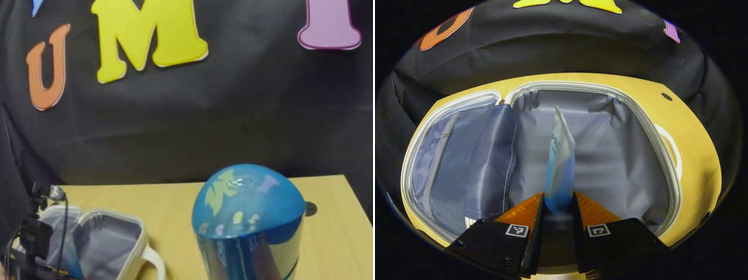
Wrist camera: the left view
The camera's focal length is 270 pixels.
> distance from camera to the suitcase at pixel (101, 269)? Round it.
47 centimetres
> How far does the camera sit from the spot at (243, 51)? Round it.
58 centimetres
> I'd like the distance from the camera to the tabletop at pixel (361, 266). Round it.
33 centimetres
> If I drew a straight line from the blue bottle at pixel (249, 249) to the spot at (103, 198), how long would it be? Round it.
81 centimetres
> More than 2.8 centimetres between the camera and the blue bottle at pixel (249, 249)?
yes
